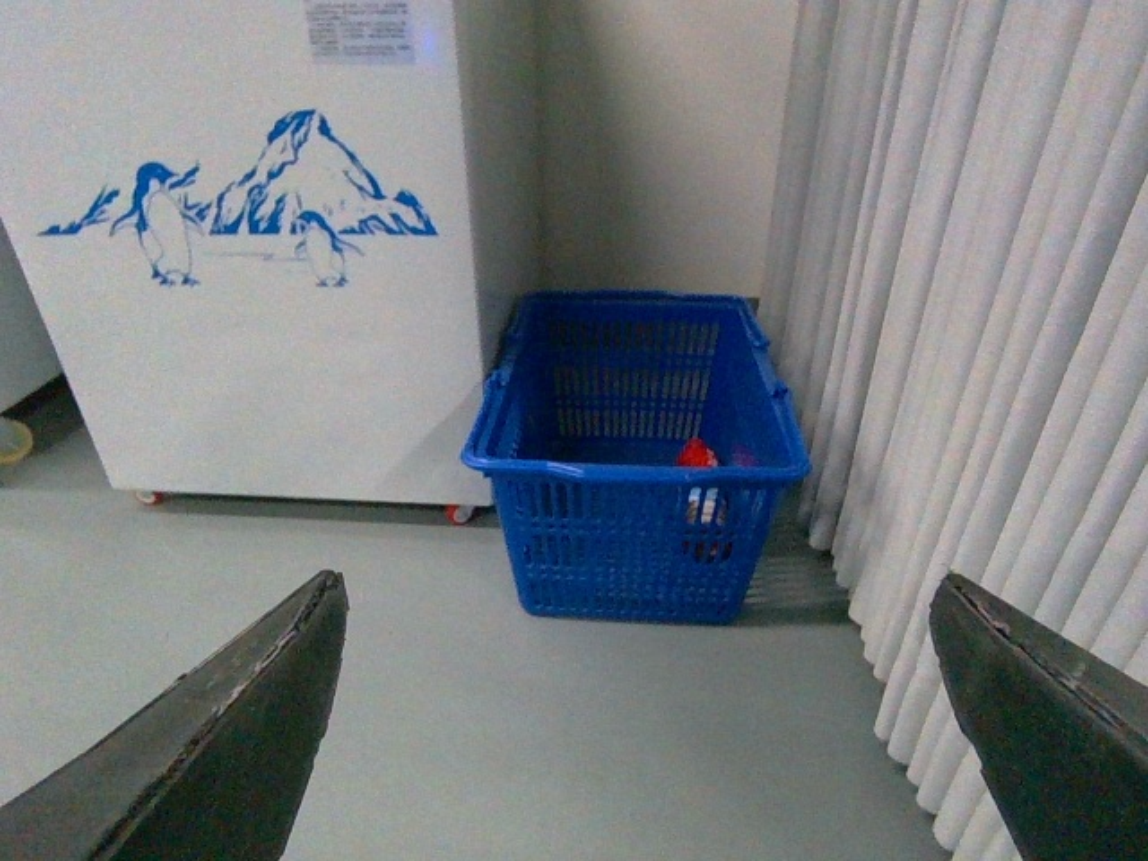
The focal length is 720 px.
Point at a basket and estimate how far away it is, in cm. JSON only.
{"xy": [592, 537], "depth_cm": 77.7}
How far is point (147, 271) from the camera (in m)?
0.782
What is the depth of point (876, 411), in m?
0.746
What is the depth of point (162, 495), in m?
1.020
